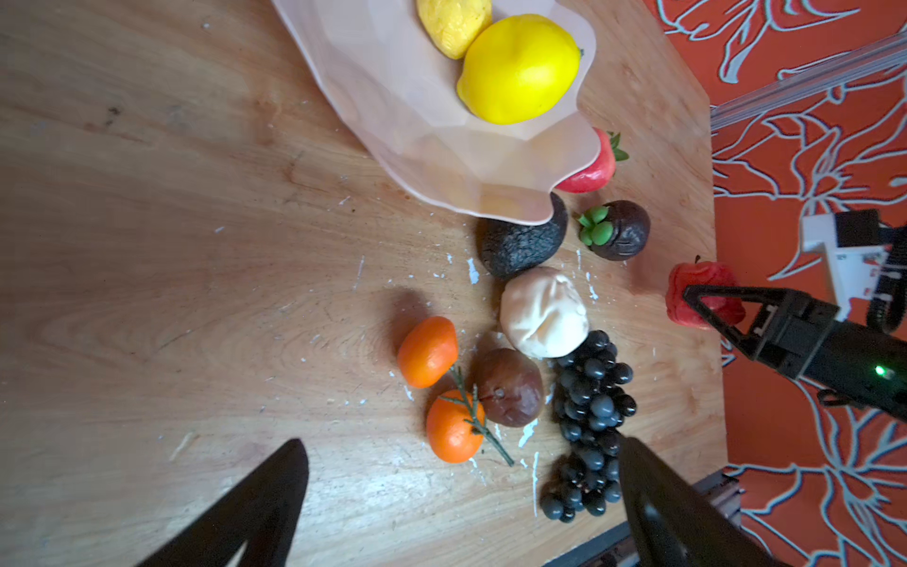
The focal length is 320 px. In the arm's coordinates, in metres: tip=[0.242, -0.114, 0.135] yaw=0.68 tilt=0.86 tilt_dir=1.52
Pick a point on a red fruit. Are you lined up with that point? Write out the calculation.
Red fruit: pixel (593, 178)
Spot straight below the gripper: (335, 387)
Error right in the picture ~ 0.224 m
Error up in the picture ~ 0.165 m
Picture right, in the arm's axes = (cos(yaw), sin(yaw)) = (cos(0.68), sin(0.68)) = (0.778, 0.629)
Picture up, in the arm's axes = (-sin(yaw), cos(yaw)) = (-0.629, 0.778)
Move = error right * picture right + error up * picture up = 0.224 * (0.778, 0.629) + 0.165 * (-0.629, 0.778) = (0.070, 0.269) m
Goal = tip + move = (0.242, -0.114) + (0.070, 0.269) = (0.312, 0.155) m
Distance to move = sqrt(0.070**2 + 0.269**2) = 0.278 m
Lined up (within 0.02 m)? 0.278 >= 0.02, so no
